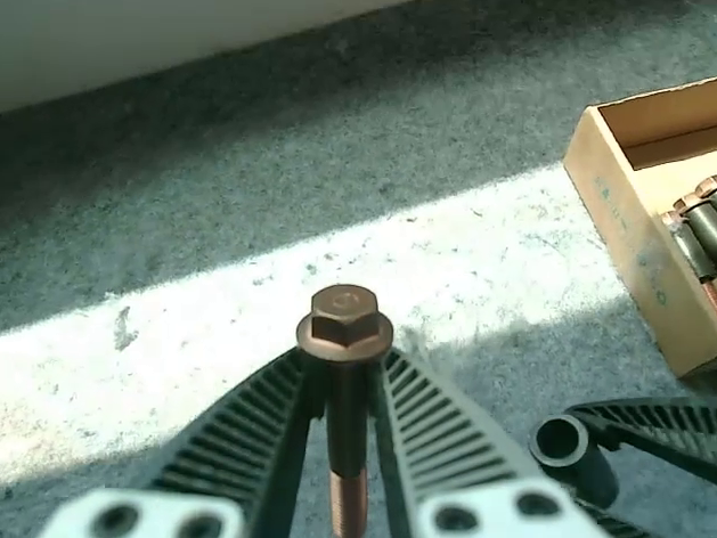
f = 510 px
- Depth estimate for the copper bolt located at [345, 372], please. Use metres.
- 0.113 metres
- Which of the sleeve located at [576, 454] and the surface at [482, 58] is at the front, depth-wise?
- the sleeve located at [576, 454]
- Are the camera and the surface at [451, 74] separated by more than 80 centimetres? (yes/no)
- no
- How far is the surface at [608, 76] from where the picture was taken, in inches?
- 14.7 inches
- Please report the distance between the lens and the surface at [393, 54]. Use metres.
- 0.404 metres
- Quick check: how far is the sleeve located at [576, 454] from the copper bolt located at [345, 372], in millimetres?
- 81 millimetres
